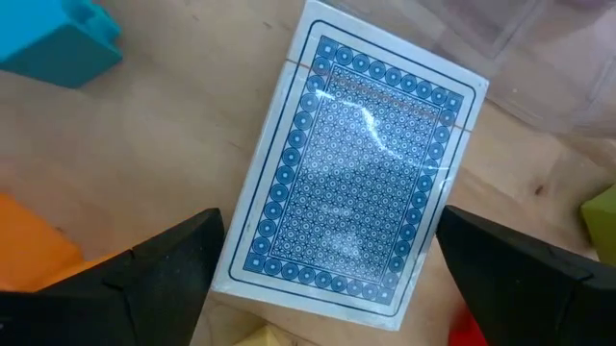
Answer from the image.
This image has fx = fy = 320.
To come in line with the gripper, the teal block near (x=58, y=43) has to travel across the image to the right.
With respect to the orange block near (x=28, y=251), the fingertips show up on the right side of the frame.
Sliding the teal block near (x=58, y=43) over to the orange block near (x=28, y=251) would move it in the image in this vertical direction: down.
